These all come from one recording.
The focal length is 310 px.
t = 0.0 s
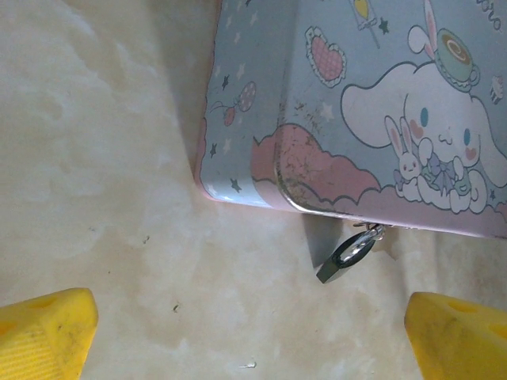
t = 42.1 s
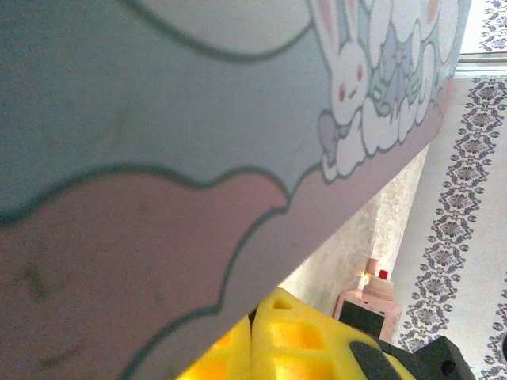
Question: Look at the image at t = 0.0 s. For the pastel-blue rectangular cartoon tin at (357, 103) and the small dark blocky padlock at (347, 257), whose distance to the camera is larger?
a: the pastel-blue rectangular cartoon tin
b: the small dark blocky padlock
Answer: b: the small dark blocky padlock

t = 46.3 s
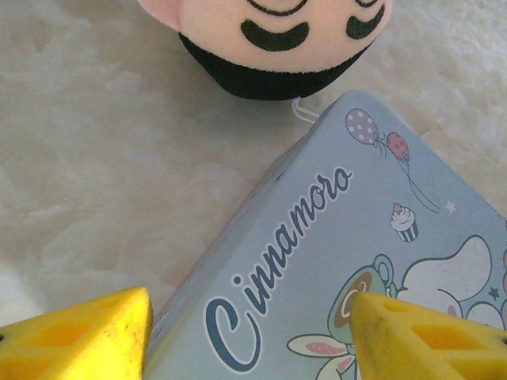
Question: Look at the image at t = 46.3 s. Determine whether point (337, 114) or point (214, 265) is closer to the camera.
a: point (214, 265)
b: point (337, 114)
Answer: a: point (214, 265)

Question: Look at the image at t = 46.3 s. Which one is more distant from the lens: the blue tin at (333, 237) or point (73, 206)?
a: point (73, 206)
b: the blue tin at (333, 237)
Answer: a: point (73, 206)

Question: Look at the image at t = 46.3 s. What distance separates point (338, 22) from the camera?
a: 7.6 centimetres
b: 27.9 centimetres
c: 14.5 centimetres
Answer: c: 14.5 centimetres

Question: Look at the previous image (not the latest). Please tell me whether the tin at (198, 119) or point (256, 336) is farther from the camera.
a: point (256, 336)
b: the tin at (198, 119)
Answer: a: point (256, 336)

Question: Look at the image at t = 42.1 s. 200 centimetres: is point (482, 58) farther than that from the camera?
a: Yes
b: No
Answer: b: No

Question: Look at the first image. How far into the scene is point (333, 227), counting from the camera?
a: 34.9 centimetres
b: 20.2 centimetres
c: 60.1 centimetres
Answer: b: 20.2 centimetres

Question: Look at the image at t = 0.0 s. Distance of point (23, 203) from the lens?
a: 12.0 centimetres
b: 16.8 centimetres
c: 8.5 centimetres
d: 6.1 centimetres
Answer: a: 12.0 centimetres

